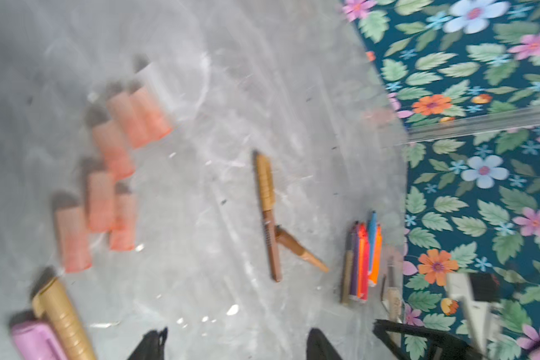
> Starting at the middle of the photo, does the path to the gold cap at (66,332) head towards or away from the right border?
away from
> To tap the gold cap at (66,332) on the edge farthest from the gripper, which edge should the gripper aim for, left or right as seen by the camera?
left
